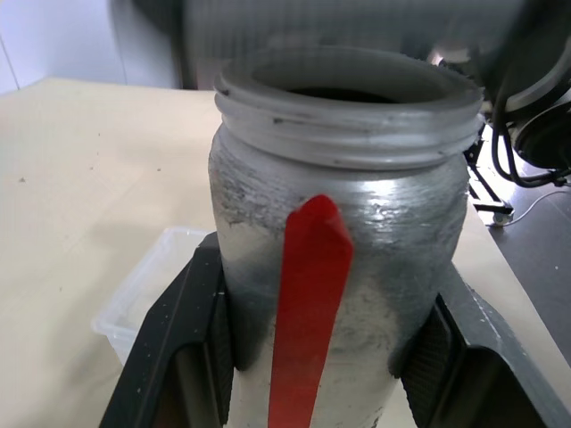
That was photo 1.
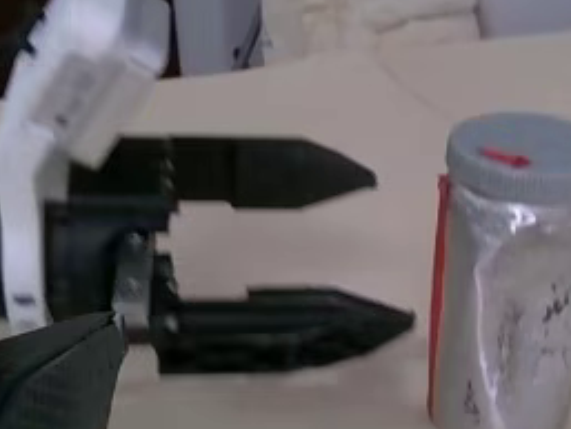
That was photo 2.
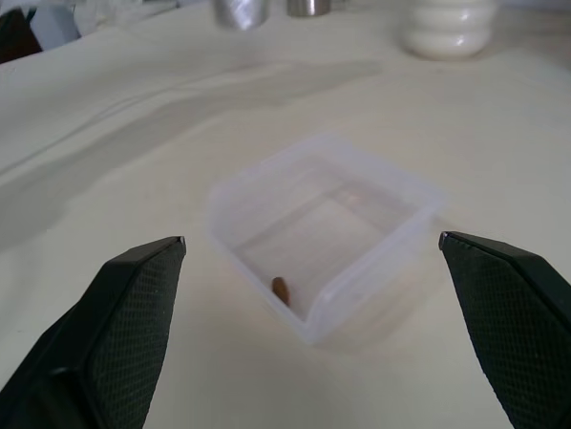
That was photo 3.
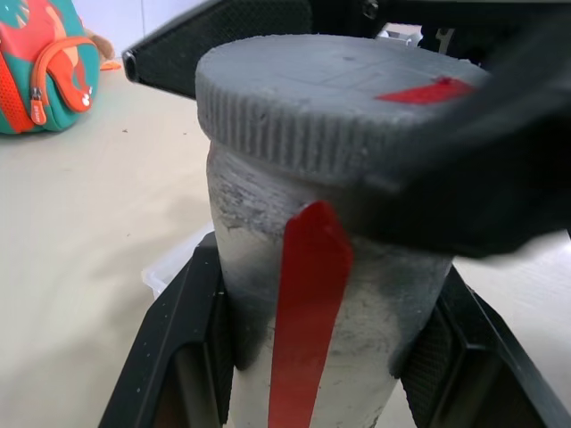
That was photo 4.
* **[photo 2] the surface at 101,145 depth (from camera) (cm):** 23
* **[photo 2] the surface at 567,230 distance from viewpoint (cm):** 25
